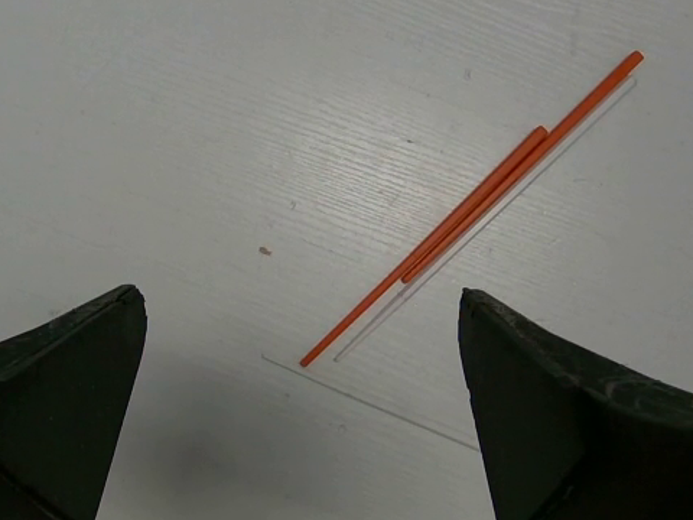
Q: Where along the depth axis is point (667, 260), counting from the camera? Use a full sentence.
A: Point (667, 260) appears at a camera distance of 32.7 centimeters.
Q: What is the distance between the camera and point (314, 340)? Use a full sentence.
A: The range from the camera to point (314, 340) is 31.2 centimeters.
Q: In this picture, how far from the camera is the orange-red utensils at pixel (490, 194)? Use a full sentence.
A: Seen from the camera, the orange-red utensils at pixel (490, 194) lies at a depth of 32.0 centimeters.
